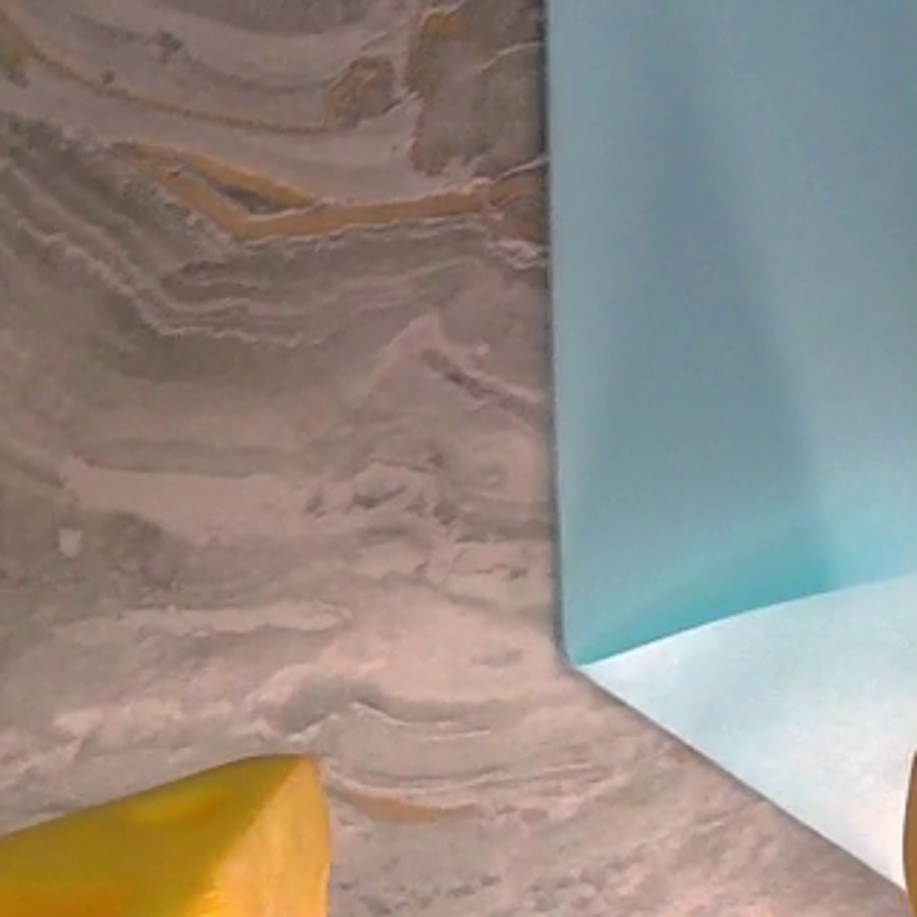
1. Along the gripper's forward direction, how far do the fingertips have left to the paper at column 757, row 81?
0.105 metres or so.
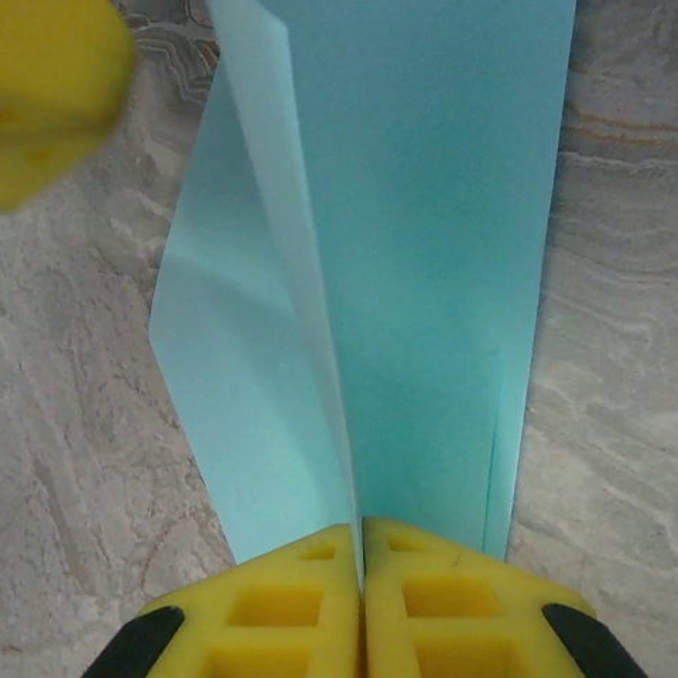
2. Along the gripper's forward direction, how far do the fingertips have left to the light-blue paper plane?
0.031 metres or so.
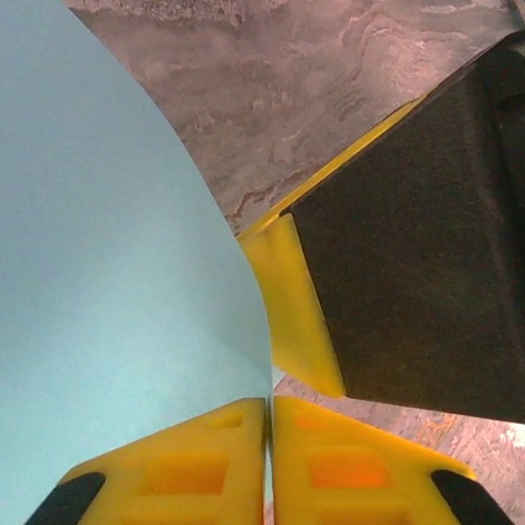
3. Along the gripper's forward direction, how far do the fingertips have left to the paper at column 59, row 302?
0.040 metres or so.
